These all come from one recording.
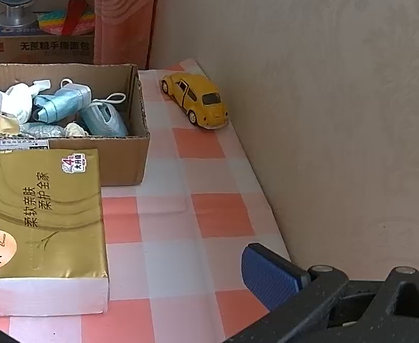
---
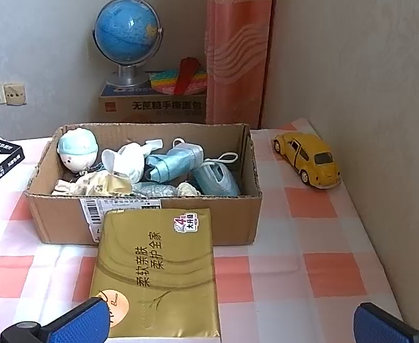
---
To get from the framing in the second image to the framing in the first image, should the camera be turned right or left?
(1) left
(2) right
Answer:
2
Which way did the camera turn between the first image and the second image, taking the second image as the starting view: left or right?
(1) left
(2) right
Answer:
2
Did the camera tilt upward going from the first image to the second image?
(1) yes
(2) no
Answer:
1
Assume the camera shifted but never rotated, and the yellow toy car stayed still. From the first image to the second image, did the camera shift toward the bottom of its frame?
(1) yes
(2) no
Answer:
2
